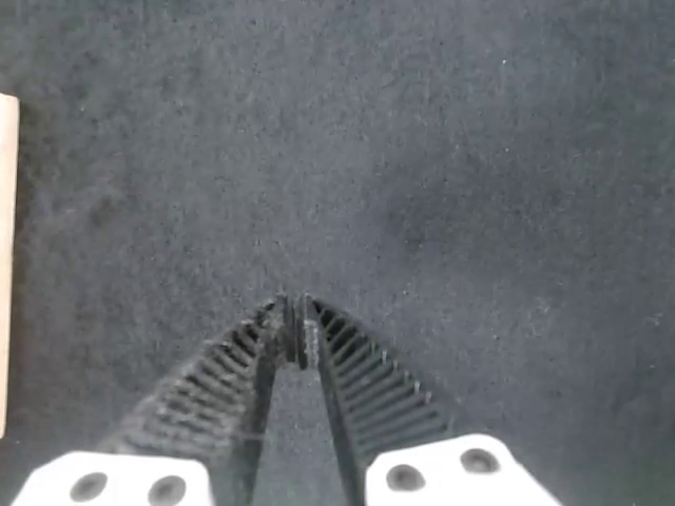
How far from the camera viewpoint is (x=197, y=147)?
165mm

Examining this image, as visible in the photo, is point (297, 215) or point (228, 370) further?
point (297, 215)

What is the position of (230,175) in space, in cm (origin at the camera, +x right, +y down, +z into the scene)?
(-3.5, -2.4, 16.6)

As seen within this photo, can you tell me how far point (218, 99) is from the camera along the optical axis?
16.3 cm

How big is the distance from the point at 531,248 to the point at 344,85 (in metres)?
0.09

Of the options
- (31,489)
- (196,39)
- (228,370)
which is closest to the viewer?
(31,489)

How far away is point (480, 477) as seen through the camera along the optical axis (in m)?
0.07

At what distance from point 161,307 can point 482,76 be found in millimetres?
138

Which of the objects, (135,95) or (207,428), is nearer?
(207,428)

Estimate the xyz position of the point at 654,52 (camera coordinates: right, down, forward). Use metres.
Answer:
(0.110, -0.066, 0.163)

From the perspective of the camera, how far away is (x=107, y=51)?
16.0 centimetres

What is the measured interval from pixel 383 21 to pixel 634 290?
0.13 metres

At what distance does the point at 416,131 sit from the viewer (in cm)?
16.5

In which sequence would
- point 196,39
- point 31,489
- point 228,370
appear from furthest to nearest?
point 196,39 > point 228,370 > point 31,489

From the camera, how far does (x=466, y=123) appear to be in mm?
165

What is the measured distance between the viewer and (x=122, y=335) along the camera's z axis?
0.571 feet

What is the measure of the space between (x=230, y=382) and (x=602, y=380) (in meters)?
0.15

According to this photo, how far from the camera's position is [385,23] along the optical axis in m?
0.16

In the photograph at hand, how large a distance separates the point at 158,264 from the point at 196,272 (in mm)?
14

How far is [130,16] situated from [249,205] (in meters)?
0.07

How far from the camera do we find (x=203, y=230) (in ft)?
0.55

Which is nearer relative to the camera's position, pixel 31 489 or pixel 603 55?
pixel 31 489

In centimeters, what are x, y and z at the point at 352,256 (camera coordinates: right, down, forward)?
(0.8, 0.4, 17.1)
